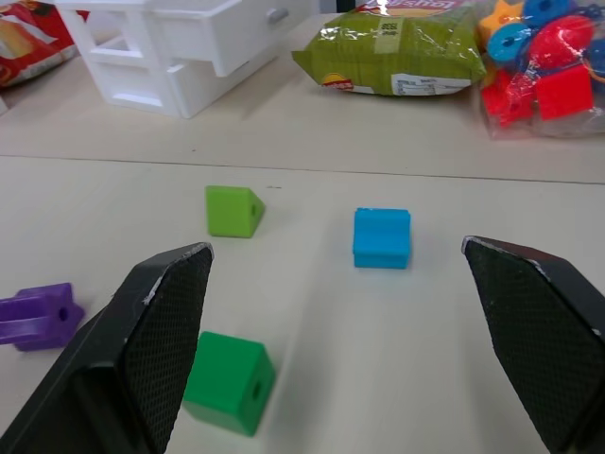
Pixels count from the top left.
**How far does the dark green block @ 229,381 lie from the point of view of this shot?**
5.3 inches

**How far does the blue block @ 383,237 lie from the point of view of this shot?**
7.5 inches

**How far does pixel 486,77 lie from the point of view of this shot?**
11.3 inches

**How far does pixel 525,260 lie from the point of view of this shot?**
2.9 inches

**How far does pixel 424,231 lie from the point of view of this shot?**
8.5 inches

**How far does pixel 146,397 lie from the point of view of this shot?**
2.5 inches

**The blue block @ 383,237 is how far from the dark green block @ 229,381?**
4.0 inches

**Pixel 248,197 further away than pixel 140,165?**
No

